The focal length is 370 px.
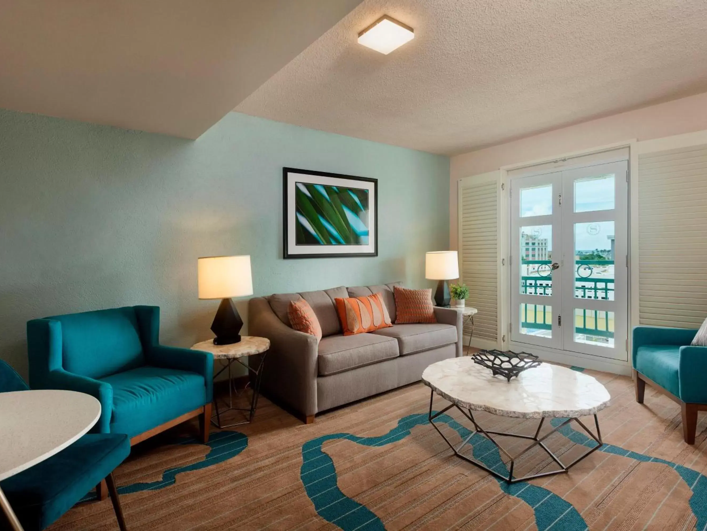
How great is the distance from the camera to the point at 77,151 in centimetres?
264

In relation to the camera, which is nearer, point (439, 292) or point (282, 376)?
point (282, 376)

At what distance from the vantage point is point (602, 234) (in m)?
3.71

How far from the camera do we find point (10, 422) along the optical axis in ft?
3.79

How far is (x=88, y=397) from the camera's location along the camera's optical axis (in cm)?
135

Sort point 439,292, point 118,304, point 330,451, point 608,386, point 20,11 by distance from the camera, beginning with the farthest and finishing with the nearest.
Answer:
1. point 439,292
2. point 608,386
3. point 118,304
4. point 330,451
5. point 20,11

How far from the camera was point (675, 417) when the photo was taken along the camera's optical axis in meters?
2.64

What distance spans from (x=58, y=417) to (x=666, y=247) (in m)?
4.30

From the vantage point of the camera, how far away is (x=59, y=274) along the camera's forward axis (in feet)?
8.49

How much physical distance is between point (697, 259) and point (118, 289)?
184 inches

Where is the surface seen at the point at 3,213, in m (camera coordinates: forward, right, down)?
(2.40, -2.25, -0.34)

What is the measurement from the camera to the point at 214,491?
1.90 m

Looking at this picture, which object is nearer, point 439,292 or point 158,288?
point 158,288

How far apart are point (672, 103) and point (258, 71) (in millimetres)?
3546

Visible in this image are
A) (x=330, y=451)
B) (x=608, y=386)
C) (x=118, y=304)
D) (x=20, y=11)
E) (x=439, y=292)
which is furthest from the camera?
(x=439, y=292)

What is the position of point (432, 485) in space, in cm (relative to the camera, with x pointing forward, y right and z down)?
(191, 41, 113)

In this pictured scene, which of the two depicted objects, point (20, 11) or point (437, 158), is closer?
point (20, 11)

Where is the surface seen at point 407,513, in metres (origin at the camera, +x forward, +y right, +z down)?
(1.72, 0.25, 1.14)

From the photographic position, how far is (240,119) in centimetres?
336

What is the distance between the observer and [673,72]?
273 cm

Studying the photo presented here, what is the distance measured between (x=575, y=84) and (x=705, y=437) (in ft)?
8.48

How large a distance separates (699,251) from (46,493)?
4.41 m

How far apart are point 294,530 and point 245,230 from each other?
2.43 metres
